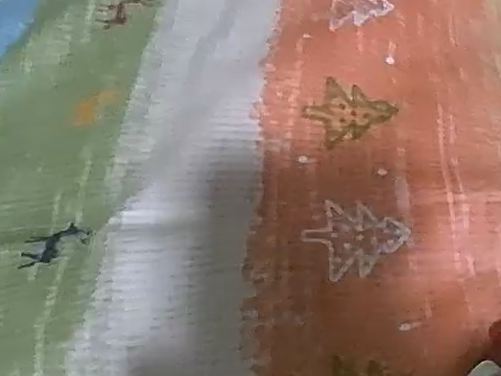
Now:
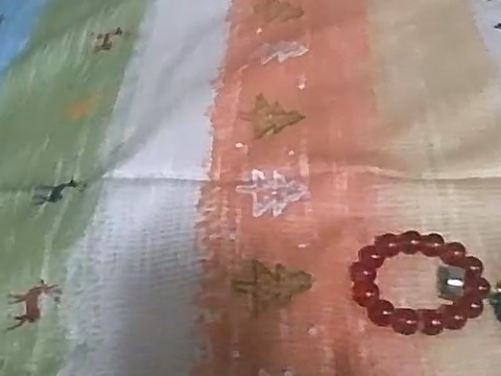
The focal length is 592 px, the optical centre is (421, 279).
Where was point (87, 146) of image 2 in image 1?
[92, 170]
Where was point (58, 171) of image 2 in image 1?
[55, 209]
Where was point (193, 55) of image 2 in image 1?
[235, 23]
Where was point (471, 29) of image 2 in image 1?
out of view
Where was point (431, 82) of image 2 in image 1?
out of view
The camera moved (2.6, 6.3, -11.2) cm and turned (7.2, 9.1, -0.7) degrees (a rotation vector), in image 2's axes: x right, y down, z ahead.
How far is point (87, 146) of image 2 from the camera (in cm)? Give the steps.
Match in image 1: (92, 170)
Lens distortion: too large to triangulate
Depth: about 33.2 cm
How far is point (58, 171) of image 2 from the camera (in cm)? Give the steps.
Match in image 1: (55, 209)
Lens distortion: too large to triangulate
Depth: about 31.9 cm
